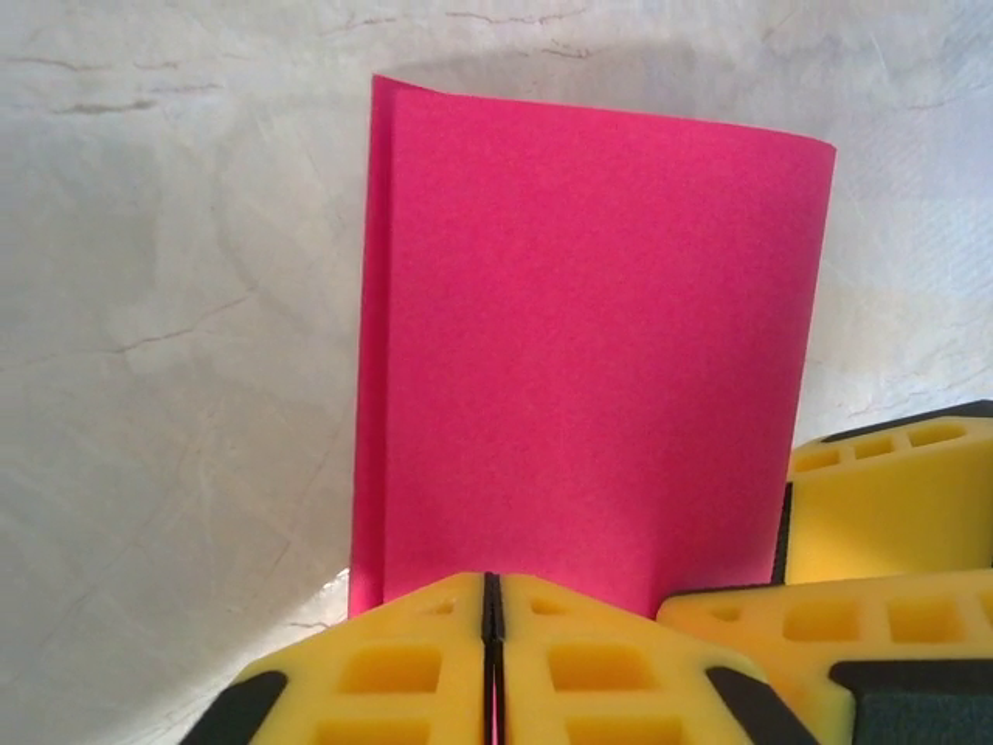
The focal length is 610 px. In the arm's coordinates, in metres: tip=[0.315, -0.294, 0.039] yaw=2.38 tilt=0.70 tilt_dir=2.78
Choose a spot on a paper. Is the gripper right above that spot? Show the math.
Paper: at (591, 278)
Going straight down, the gripper lands at: (442, 569)
Offset right in the picture ≈ 0.026 m
Offset up in the picture ≈ 0.048 m
Picture right, in the arm's axes = (cos(yaw), sin(yaw)) = (cos(2.38), sin(2.38)) = (-0.724, 0.690)
Picture up, in the arm's axes = (-sin(yaw), cos(yaw)) = (-0.690, -0.724)
Move = offset right * picture right + offset up * picture up = 0.026 * (-0.724, 0.690) + 0.048 * (-0.690, -0.724) = (-0.052, -0.017) m
Goal = tip + move = (0.315, -0.294) + (-0.052, -0.017) = (0.263, -0.311) m
Length of the move = sqrt((-0.052)^2 + (-0.017)^2) = 0.055 m
Lined up (within 0.02 m)? 0.055 >= 0.02, so no
